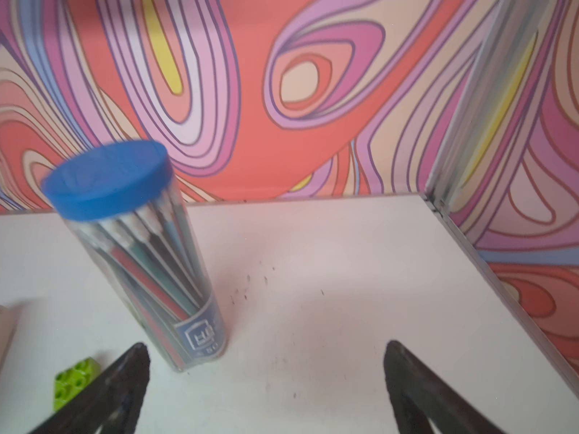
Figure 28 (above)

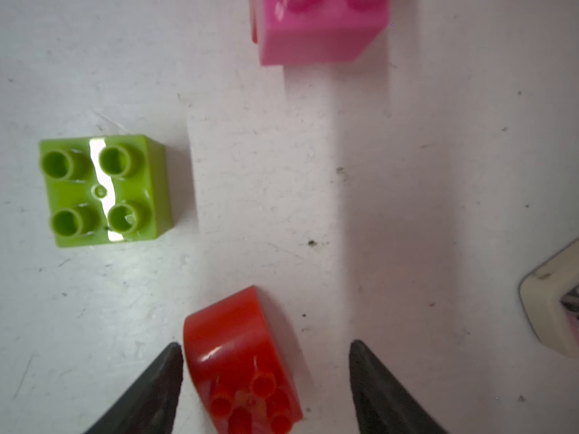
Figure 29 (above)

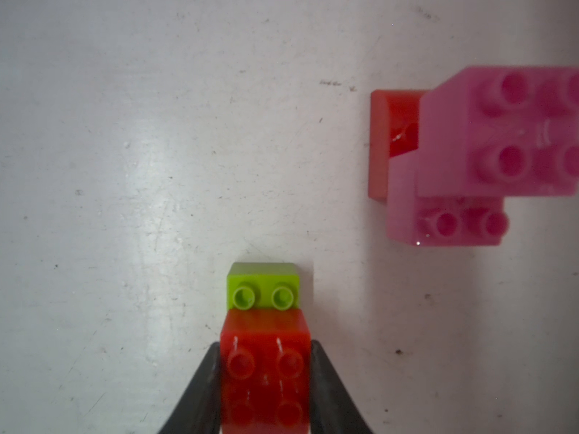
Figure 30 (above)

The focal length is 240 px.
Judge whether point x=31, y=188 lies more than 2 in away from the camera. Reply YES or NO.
YES

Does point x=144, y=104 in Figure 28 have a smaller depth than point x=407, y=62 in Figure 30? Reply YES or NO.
NO

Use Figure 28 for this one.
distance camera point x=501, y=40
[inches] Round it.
14 in

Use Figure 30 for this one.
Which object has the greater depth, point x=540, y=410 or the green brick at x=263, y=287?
Point x=540, y=410

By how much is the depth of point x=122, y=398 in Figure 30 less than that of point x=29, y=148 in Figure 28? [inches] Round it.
11 in

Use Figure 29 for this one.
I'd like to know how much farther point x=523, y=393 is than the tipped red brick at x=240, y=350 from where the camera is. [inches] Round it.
2 in

